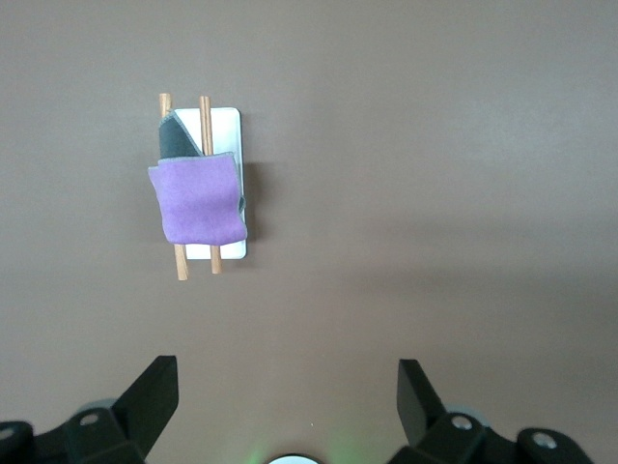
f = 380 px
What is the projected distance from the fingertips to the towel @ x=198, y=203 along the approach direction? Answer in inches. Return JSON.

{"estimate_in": 12.9}

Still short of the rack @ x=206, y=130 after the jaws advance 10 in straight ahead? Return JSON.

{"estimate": true}

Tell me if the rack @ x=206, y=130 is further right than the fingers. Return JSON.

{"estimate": false}

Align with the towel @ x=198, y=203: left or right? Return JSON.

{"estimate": "left"}

